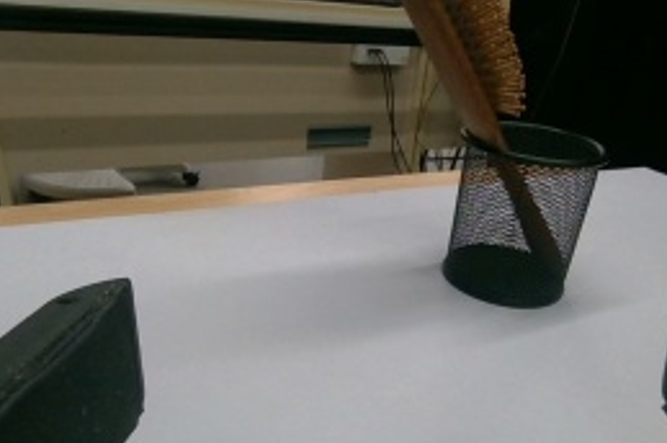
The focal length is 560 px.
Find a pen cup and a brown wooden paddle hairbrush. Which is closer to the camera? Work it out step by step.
Pen cup: pixel (526, 184), depth ~ 31.5 cm
Brown wooden paddle hairbrush: pixel (454, 9), depth ~ 28.5 cm
Depths: 28.5 < 31.5
Answer: brown wooden paddle hairbrush
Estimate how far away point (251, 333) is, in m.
0.299
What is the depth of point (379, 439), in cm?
23.6
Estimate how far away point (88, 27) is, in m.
0.980
